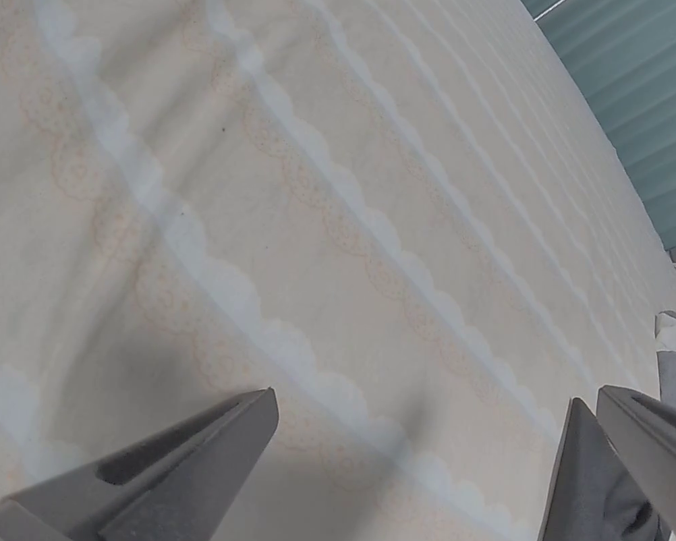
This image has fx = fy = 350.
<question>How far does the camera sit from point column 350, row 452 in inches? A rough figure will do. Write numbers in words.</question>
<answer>Five inches.</answer>
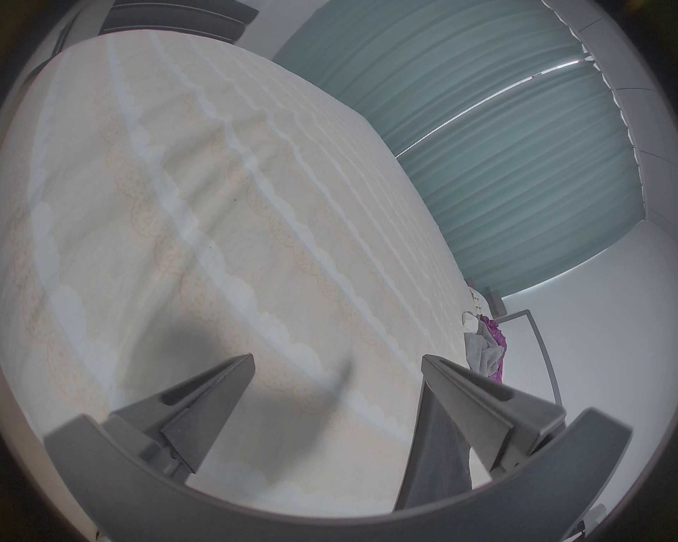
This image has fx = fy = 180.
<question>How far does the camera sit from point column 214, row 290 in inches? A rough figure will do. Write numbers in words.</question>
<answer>Three inches.</answer>
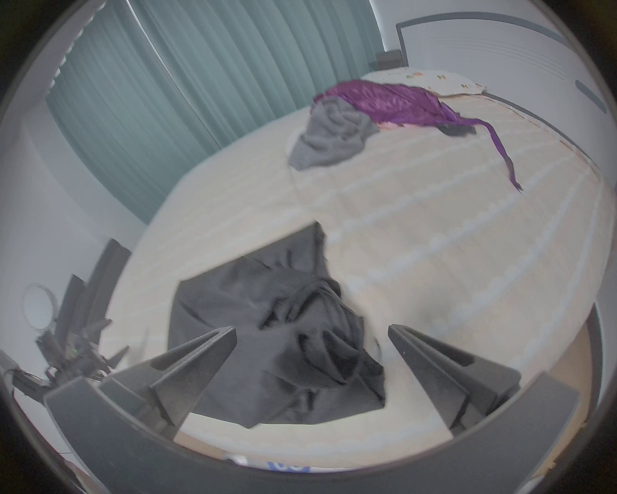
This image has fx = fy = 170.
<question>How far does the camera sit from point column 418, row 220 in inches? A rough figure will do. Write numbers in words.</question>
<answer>Seven inches.</answer>
